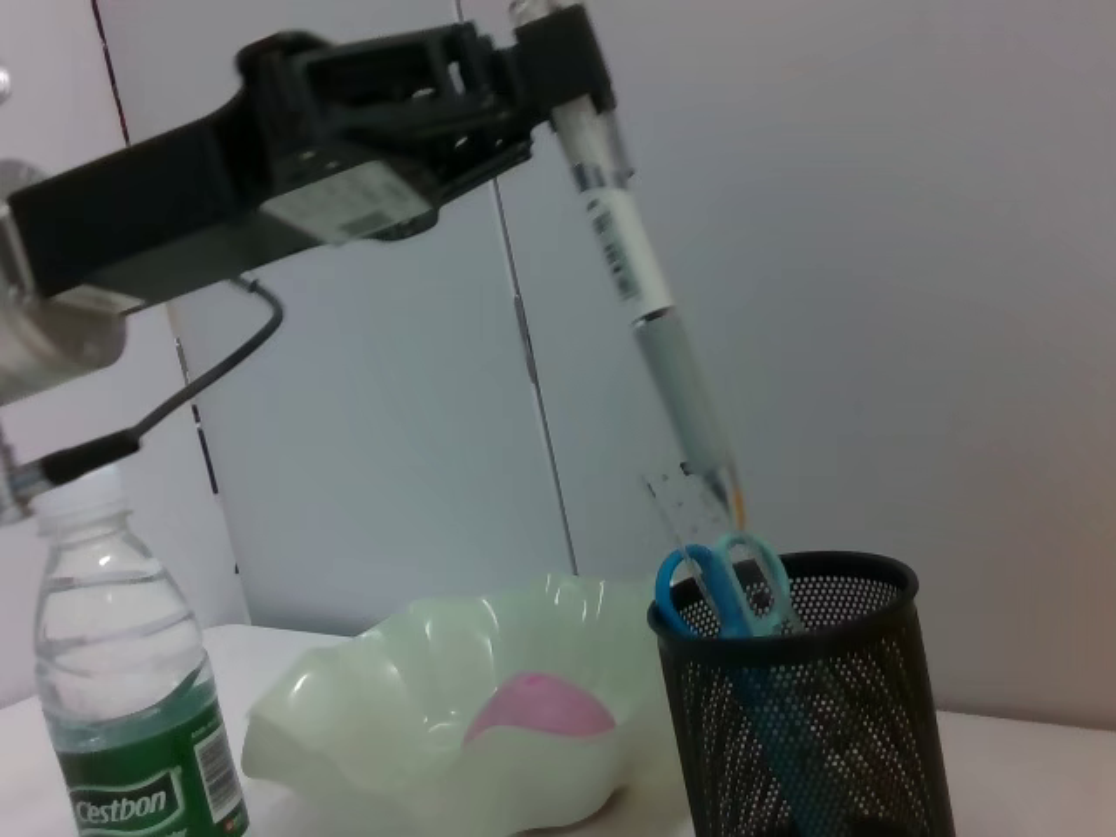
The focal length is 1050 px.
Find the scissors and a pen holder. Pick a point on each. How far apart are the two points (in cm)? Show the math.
Scissors: at (733, 585), depth ≈ 34.3 cm
Pen holder: at (806, 700), depth ≈ 29.5 cm
Gap in the image plane ≈ 2.8 cm
Depth gap = 34.3 - 29.5 = 4.8 cm
Distance = √(gap in the image plane² + depth gap²) = √(2.8² + 4.8²) = 5.6 cm
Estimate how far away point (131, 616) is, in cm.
38.8
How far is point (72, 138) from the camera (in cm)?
81.8
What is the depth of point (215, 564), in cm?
87.4
